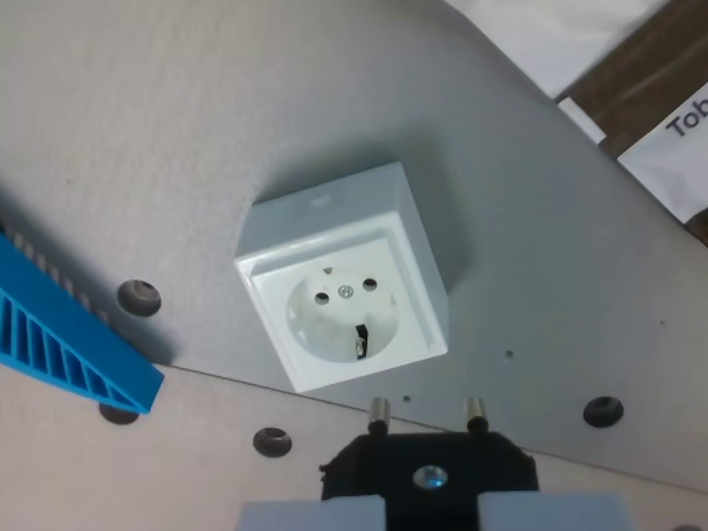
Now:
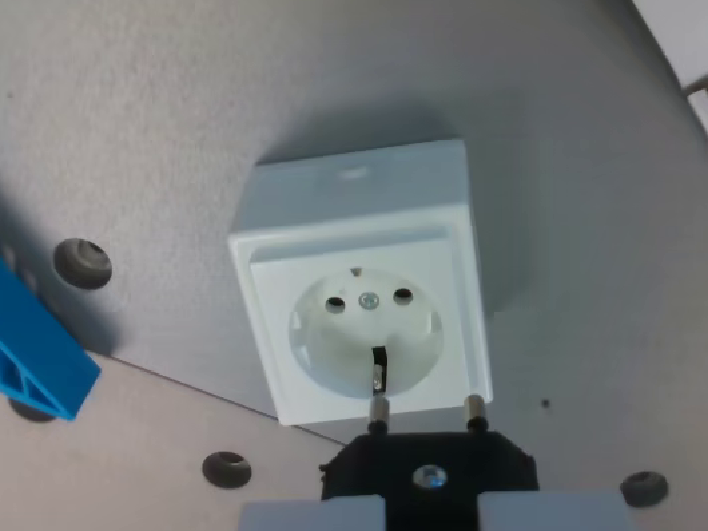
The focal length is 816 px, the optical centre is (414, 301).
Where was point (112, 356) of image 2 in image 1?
[172, 364]
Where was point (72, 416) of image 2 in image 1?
[147, 410]
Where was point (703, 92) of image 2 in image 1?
[568, 99]
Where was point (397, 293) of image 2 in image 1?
[365, 283]
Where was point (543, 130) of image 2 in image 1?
[458, 145]
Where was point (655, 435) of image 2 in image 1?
[601, 367]
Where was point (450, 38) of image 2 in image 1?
[376, 90]
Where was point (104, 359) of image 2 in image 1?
[166, 367]
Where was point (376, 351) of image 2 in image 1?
[358, 328]
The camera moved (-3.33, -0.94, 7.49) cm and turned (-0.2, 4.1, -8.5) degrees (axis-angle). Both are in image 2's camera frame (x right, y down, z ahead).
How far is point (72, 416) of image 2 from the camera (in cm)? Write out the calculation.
Same point in image 1: (147, 410)
Lens distortion: small
Corrected for the turn = (147, 410) rotated by (0.2, -4.1, 8.5) degrees = (68, 364)
Disparity in y = 364 - 416 = -52 px
Pixels from centre = 364 - 301 = 63 px
Depth = (focal length * move down - pixels from centre * move ahead) / disparity = (816 * (-0.94) - 63 * 7.49) / (-52) = (-767.04 - 471.87) / (-52) = -1238.91 / (-52) = 23.8 cm
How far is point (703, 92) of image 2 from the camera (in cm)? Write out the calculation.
Same point in image 1: (568, 99)
Lens distortion: small
Corrected for the turn = (568, 99) rotated by (0.2, -4.1, 8.5) degrees = (536, 119)
Disparity in x = 536 - 703 = -167 px
Pixels from centre = 536 - 414 = 122 px
Depth = (focal length * move right - pixels from centre * move ahead) / disparity = (816 * (-3.33) - 122 * 7.49) / (-167) = (-2717.28 - 913.78) / (-167) = -3631.06 / (-167) = 21.7 cm
